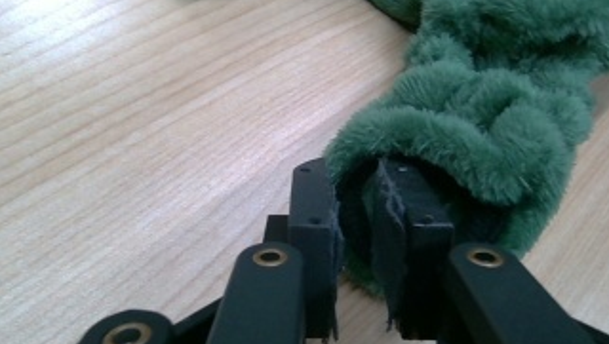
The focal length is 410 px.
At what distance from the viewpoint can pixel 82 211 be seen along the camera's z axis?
0.100m

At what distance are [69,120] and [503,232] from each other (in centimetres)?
11.2

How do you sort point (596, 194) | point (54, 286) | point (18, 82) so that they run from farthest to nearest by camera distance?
point (596, 194), point (18, 82), point (54, 286)

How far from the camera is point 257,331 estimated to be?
0.173ft

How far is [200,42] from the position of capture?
133mm

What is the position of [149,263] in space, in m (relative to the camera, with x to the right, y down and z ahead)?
(-0.037, 0.022, 0.097)

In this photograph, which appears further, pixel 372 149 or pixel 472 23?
pixel 472 23

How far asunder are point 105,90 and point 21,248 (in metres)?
0.048

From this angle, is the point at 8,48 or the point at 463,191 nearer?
the point at 463,191

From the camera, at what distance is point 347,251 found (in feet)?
0.310

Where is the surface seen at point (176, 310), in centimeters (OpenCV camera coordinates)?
(-2.9, 3.2, 9.3)

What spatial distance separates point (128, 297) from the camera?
0.304 ft

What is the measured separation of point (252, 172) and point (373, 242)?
0.141ft

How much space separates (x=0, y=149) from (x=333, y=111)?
0.090 m

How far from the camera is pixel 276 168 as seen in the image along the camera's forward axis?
0.385ft

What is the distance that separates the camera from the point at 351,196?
0.099 meters

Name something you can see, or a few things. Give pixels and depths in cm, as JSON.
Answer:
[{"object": "garment", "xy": [478, 122], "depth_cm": 9.9}]

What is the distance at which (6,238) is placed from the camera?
0.307 ft
